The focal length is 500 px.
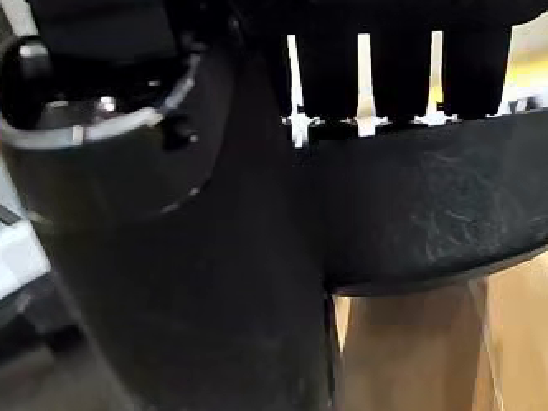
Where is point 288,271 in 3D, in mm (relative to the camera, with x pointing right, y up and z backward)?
(2, -9, -71)

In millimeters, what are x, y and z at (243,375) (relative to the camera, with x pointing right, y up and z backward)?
(-4, -24, -75)

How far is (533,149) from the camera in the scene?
0.278 feet

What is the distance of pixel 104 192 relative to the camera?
5.8 cm

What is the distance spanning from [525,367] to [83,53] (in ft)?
0.782

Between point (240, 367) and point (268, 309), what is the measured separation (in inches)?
0.40

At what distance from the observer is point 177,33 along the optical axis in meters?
0.062

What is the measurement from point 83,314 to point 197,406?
2.2 centimetres

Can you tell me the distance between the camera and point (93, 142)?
0.181 ft

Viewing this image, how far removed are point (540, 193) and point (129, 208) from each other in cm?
6.9

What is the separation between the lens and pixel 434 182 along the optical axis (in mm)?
81

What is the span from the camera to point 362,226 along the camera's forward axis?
78 mm

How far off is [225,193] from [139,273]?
0.045ft

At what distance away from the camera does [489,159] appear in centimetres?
8.3

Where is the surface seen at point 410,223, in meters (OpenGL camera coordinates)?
(0.022, -0.003, -0.080)

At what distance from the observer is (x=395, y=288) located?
83 mm

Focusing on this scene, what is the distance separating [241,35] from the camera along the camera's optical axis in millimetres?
66
